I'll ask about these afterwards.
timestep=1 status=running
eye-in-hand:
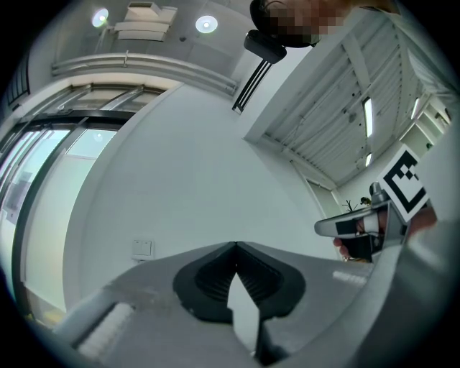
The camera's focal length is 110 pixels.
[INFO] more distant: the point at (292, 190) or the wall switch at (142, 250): the point at (292, 190)
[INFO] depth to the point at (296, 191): 125.4 centimetres
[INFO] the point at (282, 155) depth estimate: 171.9 centimetres
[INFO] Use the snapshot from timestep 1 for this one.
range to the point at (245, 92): 173.9 centimetres
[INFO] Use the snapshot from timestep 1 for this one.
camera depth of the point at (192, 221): 48.4 centimetres
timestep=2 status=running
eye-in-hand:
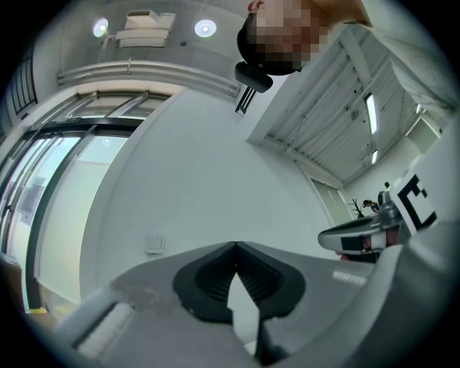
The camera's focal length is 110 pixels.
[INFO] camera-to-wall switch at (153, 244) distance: 37.1 centimetres
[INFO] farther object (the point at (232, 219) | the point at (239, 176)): the point at (239, 176)
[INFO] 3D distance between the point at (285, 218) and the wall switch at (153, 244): 90.9 centimetres
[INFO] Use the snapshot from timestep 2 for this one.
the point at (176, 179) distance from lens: 62.9 centimetres
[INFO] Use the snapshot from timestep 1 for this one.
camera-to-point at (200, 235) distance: 46.6 centimetres
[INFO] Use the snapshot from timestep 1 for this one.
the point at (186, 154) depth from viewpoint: 70.7 centimetres
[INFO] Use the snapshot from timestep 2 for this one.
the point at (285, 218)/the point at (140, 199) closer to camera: the point at (140, 199)
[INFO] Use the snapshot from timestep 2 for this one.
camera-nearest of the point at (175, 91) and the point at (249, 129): the point at (249, 129)
